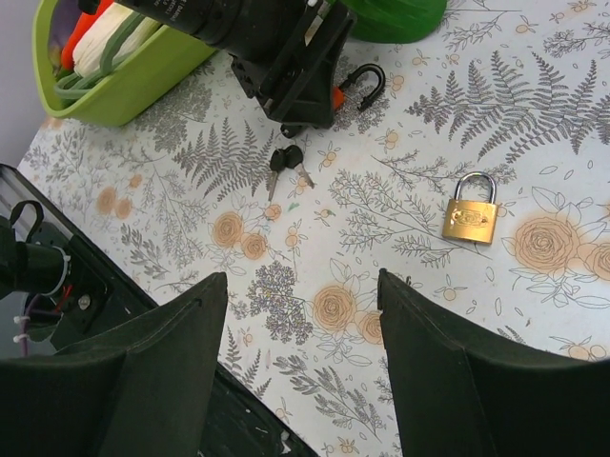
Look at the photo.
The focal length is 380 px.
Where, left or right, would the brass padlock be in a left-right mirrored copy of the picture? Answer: left
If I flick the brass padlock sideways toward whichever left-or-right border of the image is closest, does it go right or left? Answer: right
